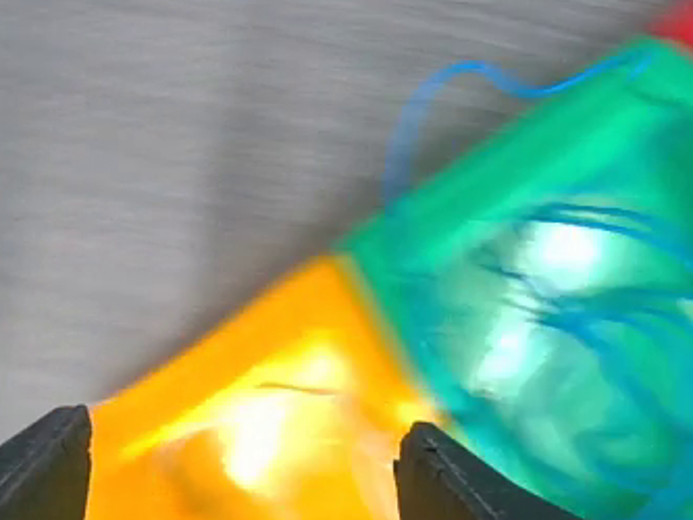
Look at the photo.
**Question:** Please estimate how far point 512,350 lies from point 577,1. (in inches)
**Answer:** It's about 5 in.

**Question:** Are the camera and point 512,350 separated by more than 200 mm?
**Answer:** yes

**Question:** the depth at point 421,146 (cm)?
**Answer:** Around 31 cm.

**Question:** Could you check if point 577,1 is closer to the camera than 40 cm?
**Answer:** yes

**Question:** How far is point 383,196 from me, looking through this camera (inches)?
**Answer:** 12 in from the camera.

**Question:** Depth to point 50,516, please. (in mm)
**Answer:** Roughly 117 mm.

